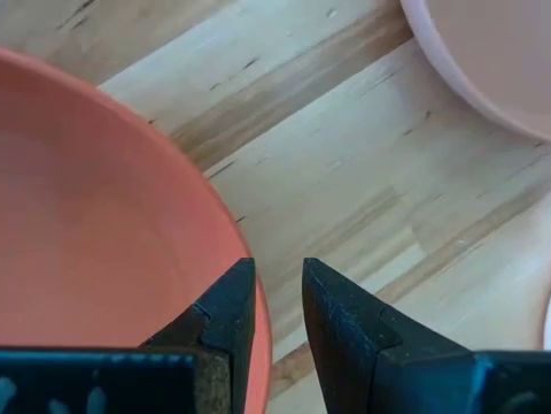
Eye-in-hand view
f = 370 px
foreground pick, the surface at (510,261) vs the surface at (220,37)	surface at (220,37)
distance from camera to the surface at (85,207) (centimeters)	12.7
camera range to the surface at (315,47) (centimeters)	14.1
